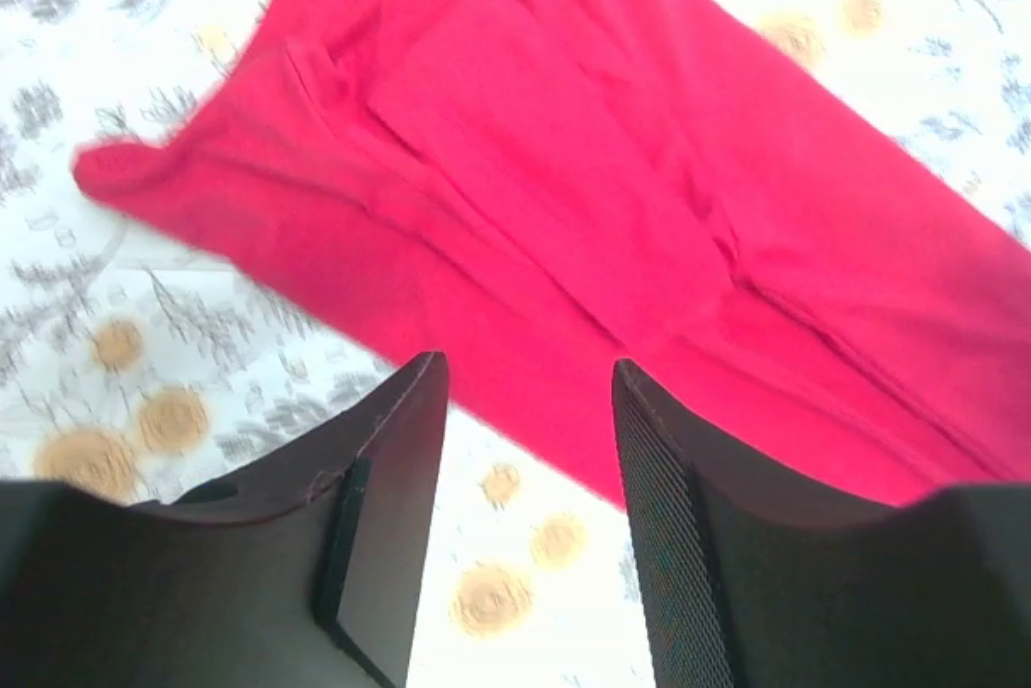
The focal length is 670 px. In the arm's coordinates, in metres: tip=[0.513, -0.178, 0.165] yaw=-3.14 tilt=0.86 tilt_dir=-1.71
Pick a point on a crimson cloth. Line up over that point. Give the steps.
Crimson cloth: pixel (493, 143)
Going straight down, the gripper lands at: (475, 321)
Error right in the picture ~ 0.007 m
Error up in the picture ~ 0.076 m
Picture right, in the arm's axes = (cos(yaw), sin(yaw)) = (cos(-3.14), sin(-3.14)) = (-1.000, -0.002)
Picture up, in the arm's axes = (-sin(yaw), cos(yaw)) = (0.002, -1.000)
Move = error right * picture right + error up * picture up = 0.007 * (-1.000, -0.002) + 0.076 * (0.002, -1.000) = (-0.007, -0.076) m
Target = tip + move = (0.513, -0.178) + (-0.007, -0.076) = (0.506, -0.254) m
Length of the move = sqrt((-0.007)**2 + (-0.076)**2) = 0.076 m
Lined up before moving (within 0.02 m)? 0.076 >= 0.02, so no
